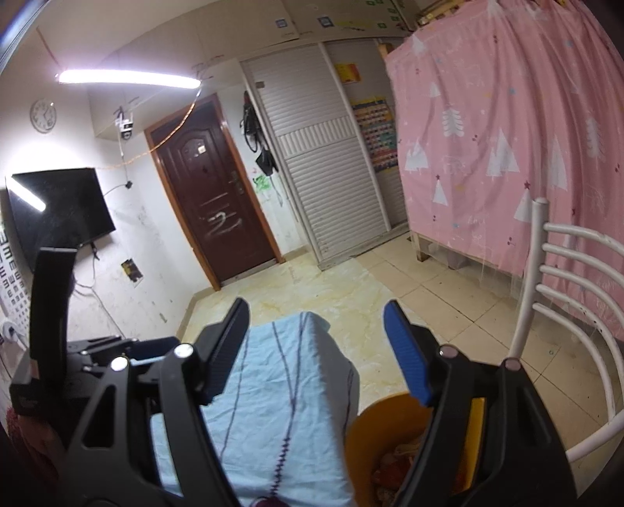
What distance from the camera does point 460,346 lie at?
3.060 ft

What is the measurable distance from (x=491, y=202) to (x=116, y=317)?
230.2cm

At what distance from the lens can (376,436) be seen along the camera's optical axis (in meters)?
0.302

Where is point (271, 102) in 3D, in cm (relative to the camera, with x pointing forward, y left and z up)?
(168.1, 36.4, 116.8)

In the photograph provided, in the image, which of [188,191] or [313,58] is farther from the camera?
[188,191]

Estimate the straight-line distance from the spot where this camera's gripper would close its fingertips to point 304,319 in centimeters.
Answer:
26.3

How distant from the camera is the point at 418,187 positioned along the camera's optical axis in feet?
4.613

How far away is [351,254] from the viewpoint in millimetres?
2194

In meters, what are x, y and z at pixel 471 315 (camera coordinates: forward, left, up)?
(1.059, -0.837, -0.376)

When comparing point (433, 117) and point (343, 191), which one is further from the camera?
point (343, 191)

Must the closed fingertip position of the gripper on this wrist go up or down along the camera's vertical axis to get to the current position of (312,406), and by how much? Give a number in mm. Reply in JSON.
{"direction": "down", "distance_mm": 141}

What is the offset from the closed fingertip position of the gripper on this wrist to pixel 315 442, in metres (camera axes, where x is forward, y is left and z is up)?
(0.050, 0.002, -0.158)

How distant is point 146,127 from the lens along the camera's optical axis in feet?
6.237

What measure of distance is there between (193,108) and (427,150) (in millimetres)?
2353

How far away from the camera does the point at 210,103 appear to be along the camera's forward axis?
6.815ft

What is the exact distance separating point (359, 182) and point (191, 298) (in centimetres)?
221.6

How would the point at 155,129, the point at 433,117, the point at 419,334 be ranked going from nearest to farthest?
the point at 419,334 → the point at 433,117 → the point at 155,129

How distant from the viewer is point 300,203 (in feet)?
6.467

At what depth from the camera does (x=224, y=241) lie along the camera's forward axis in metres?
2.545

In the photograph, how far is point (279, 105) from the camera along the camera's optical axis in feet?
5.591

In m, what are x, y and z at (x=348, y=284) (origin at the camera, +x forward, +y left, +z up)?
(1.845, -0.249, -0.297)

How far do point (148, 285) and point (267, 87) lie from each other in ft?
6.474

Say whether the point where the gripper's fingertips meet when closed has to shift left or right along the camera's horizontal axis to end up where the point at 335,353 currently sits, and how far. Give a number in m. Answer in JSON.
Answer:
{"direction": "right", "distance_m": 0.033}

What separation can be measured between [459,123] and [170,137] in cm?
265.0

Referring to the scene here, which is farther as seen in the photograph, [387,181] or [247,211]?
[247,211]

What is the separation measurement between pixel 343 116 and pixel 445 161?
3.540 ft

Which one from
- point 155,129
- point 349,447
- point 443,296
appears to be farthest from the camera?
point 155,129
